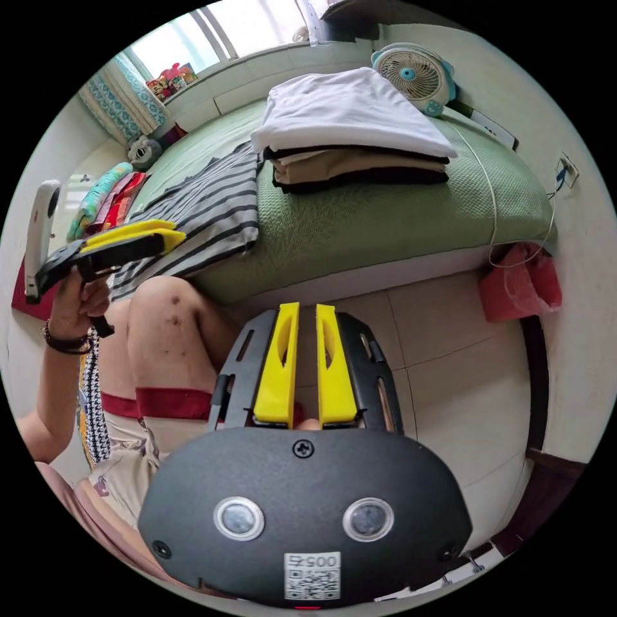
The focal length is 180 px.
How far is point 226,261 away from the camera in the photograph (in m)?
0.32

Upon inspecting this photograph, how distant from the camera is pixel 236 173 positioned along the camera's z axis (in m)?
0.32

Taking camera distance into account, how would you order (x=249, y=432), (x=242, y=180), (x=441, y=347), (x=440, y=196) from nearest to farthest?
1. (x=249, y=432)
2. (x=440, y=196)
3. (x=242, y=180)
4. (x=441, y=347)

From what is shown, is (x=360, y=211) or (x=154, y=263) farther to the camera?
(x=154, y=263)

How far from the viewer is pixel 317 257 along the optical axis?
0.32m

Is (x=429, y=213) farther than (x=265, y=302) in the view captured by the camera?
No

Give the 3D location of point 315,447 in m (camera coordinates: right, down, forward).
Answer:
(0.001, 0.041, 0.045)

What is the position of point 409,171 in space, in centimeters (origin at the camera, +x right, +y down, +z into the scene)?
(16.2, -22.9, 21.6)

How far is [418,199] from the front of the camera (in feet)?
0.83

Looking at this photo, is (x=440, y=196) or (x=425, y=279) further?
(x=425, y=279)

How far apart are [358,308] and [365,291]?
0.10 metres

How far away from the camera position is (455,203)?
23.9 cm

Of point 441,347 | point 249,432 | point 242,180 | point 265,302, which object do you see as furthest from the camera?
point 441,347

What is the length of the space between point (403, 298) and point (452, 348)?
0.990 ft

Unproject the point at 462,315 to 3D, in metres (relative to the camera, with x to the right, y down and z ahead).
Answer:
(0.668, 0.020, 0.627)

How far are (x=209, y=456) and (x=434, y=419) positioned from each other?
32.97 inches

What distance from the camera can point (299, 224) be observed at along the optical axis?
29.0 centimetres

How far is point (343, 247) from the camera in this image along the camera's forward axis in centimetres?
30.5

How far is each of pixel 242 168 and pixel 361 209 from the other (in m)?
0.29

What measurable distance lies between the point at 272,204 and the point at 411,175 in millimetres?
249

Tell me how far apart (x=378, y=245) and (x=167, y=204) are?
0.64 metres

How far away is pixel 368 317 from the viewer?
0.72 metres

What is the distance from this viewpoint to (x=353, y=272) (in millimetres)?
472
